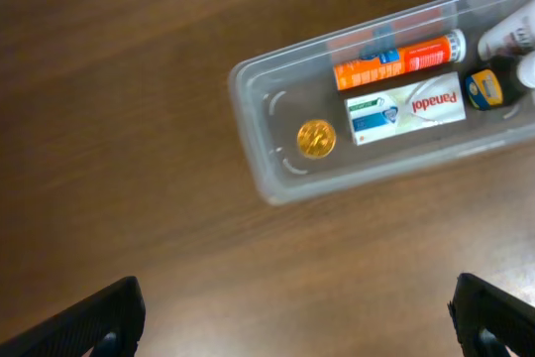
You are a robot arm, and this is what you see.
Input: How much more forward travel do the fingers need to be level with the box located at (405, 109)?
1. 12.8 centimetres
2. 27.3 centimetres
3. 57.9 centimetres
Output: 2.
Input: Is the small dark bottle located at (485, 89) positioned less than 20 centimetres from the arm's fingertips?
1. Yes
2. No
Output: 2.
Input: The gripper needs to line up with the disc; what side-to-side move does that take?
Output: right: 1.6 centimetres
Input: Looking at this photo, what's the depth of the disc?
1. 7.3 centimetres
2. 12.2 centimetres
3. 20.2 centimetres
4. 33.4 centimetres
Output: 4.
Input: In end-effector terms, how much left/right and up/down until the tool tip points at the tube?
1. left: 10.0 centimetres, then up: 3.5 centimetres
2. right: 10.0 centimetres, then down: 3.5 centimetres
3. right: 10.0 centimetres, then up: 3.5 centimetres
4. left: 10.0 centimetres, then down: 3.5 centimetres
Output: 3.
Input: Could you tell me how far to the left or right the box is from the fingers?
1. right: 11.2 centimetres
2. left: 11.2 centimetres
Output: 1.
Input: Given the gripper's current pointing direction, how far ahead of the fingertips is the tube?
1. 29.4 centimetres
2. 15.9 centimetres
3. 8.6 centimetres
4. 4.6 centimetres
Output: 1.
